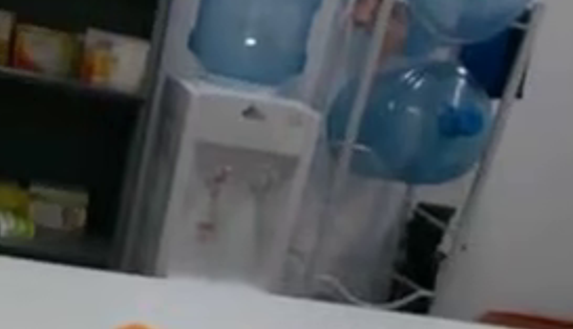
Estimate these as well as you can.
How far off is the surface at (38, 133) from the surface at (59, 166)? 0.10 metres
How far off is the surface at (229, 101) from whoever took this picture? 1.45 metres
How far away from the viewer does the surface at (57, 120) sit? 1.67 metres
